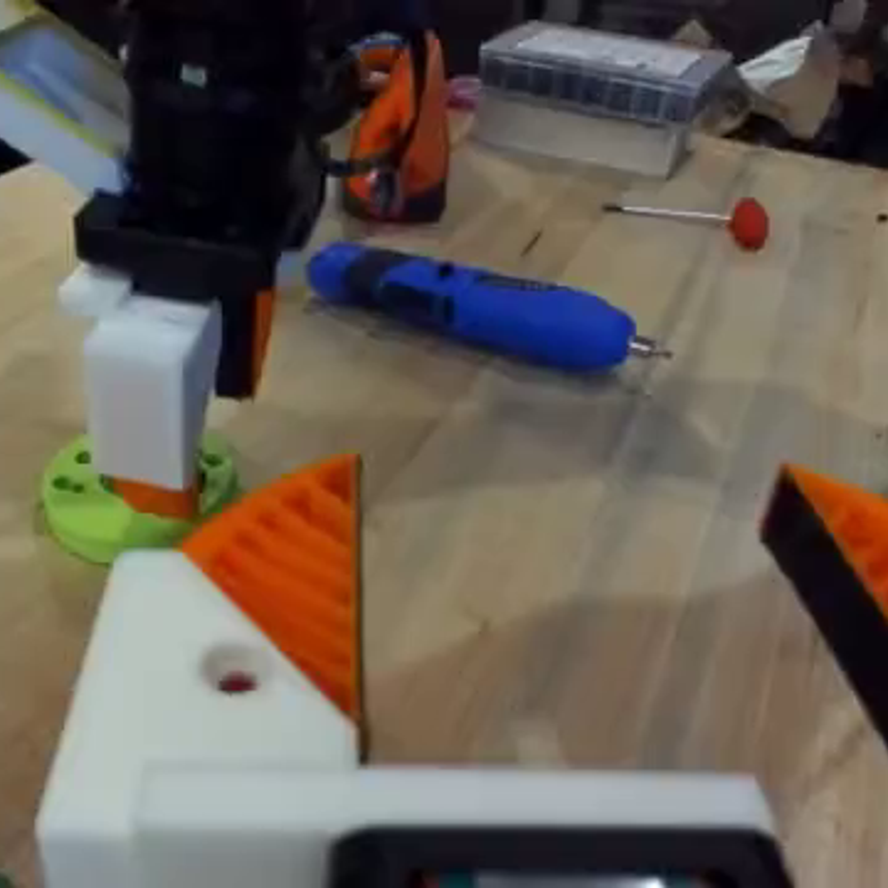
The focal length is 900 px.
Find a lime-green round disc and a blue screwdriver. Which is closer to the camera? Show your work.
Lime-green round disc: at (99, 529), depth ≈ 38.5 cm
Blue screwdriver: at (548, 324), depth ≈ 51.3 cm
Compare the depths: 38.5 < 51.3
Closer to the camera: lime-green round disc
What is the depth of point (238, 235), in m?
0.290
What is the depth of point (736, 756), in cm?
33.1
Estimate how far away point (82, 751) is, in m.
0.117
